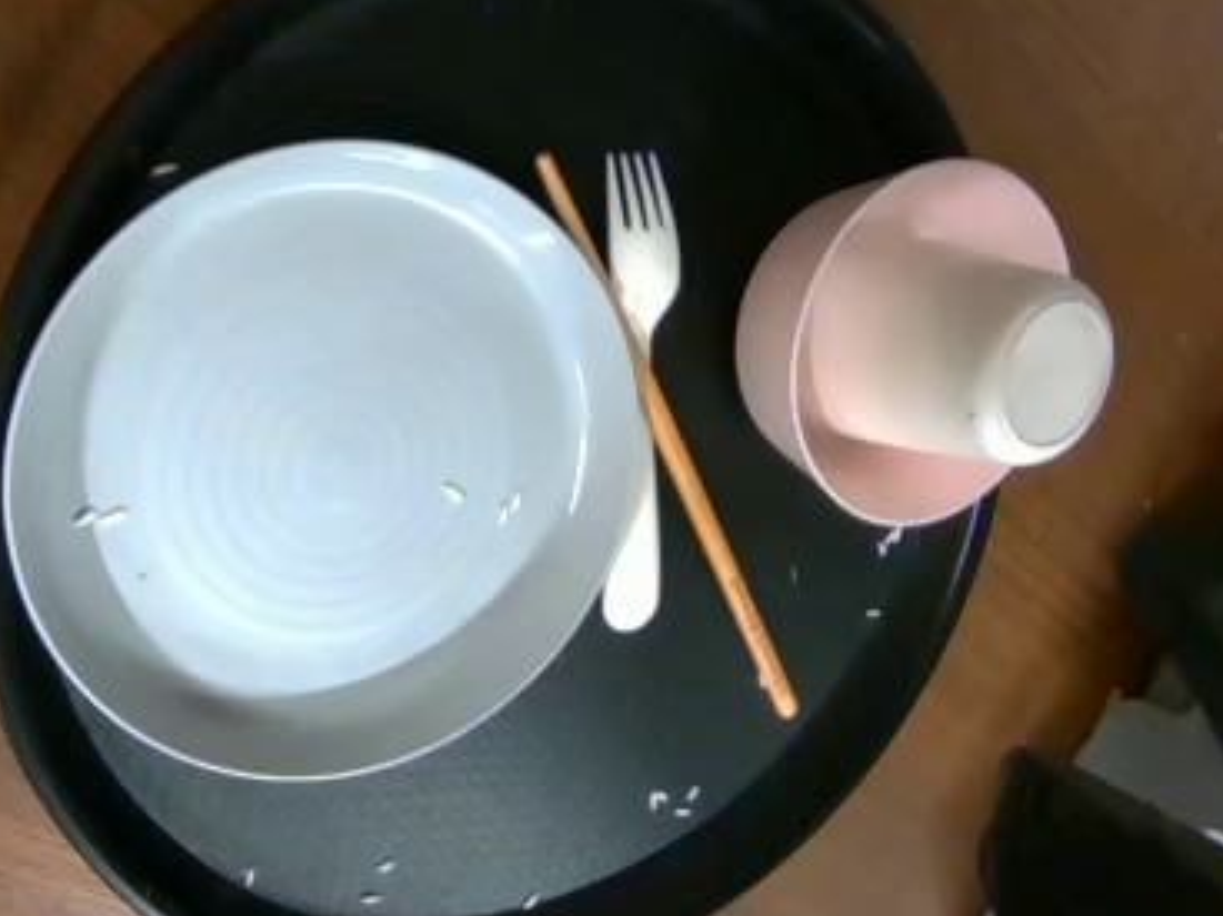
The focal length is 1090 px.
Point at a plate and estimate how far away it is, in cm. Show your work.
Position in the image: (328, 444)
Edges: (16, 561), (623, 359)
Apparent span = √((623 − 16)² + (561 − 359)²) = 640 px
True span ≈ 18.6 cm
Distance from the camera = focal length × true span / apparent span = 1090 × 18.6 / 640 = 31.7 cm
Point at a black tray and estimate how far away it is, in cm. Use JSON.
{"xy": [574, 14], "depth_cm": 32.4}
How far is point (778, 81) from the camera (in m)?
0.36
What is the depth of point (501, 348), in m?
0.34
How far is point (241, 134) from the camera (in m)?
0.29
